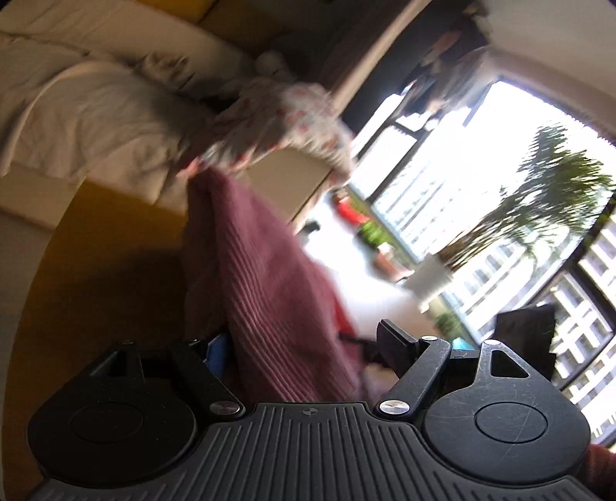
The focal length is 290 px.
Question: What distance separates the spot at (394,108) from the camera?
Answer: The range from the camera to the spot at (394,108) is 3.064 m.

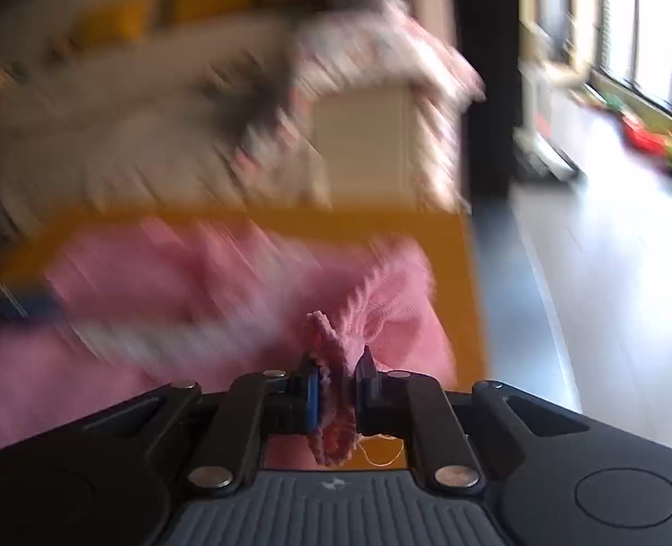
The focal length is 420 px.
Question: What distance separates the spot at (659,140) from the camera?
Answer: The range from the camera to the spot at (659,140) is 2.016 m.

